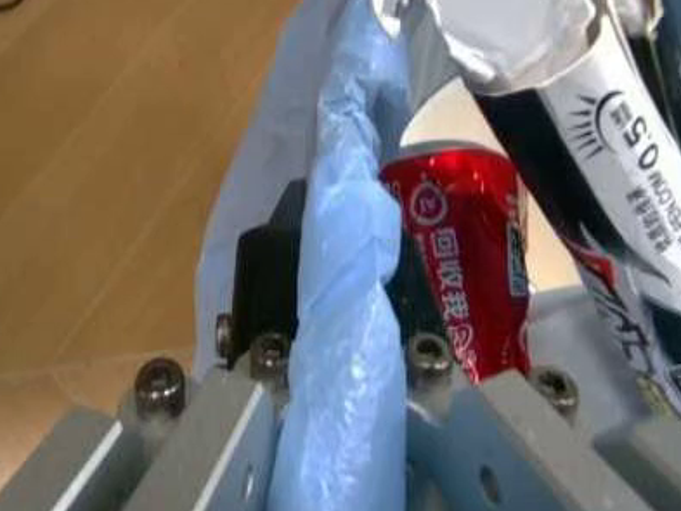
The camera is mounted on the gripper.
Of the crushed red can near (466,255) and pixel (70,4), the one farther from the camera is pixel (70,4).
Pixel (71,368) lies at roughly 23.5 inches from the camera.
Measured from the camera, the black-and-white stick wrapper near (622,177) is 3.5 inches away.
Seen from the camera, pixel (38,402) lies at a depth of 22.8 inches.
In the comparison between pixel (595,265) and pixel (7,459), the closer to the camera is pixel (595,265).
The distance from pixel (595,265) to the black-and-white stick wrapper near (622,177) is 0.8 inches.
